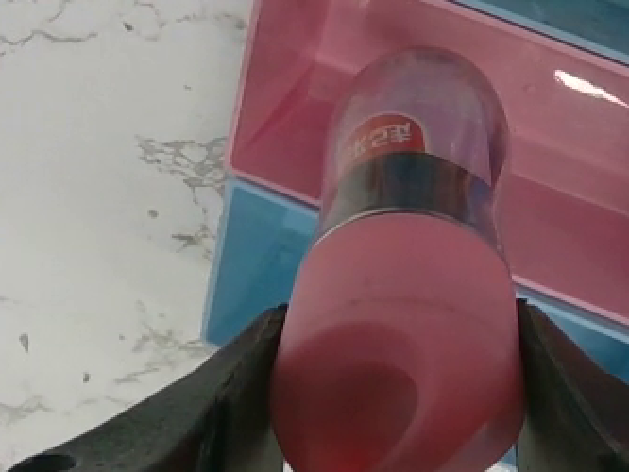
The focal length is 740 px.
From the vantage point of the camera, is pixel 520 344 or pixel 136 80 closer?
pixel 520 344

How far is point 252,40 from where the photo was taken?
0.701ft

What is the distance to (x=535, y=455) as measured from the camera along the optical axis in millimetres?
109

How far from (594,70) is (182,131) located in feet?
0.562

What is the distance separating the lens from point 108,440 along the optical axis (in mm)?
86

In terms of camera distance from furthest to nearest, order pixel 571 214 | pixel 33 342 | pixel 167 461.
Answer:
1. pixel 33 342
2. pixel 571 214
3. pixel 167 461

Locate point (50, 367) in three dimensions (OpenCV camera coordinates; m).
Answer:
(-0.142, 0.071, 0.423)

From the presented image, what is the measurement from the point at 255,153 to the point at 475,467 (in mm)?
154

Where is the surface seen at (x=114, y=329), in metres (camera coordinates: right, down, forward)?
(-0.101, 0.048, 0.394)

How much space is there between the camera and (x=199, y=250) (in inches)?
13.85

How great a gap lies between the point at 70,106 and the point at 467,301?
0.266 meters

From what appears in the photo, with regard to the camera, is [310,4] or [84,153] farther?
[84,153]

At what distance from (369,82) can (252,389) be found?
113 mm

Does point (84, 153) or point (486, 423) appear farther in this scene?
point (84, 153)

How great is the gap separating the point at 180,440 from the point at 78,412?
376 millimetres

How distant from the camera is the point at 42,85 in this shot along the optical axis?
338 millimetres

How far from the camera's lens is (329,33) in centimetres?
27.8

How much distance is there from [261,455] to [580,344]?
0.747 ft

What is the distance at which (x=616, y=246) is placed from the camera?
0.840ft

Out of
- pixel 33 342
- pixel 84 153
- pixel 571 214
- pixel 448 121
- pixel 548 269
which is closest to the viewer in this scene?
pixel 448 121

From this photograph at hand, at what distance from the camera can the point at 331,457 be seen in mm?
114

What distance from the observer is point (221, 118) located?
31.6 centimetres

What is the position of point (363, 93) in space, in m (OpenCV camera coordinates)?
(0.013, -0.037, 0.193)
